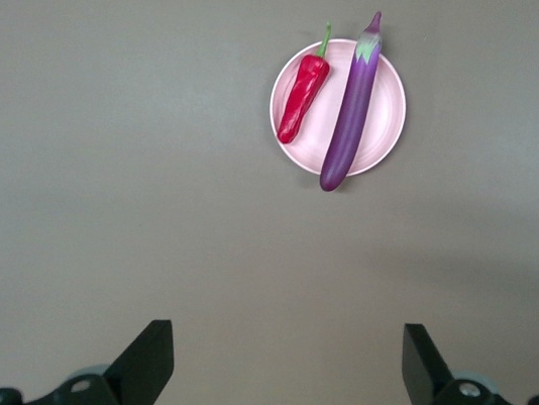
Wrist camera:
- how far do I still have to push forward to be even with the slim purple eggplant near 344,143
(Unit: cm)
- 39.6 cm
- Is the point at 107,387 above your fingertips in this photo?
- no
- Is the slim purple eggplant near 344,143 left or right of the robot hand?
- right
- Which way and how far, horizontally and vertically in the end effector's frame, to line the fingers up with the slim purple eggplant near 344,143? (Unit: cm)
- right by 5.4 cm and up by 10.4 cm
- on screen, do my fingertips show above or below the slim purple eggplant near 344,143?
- below
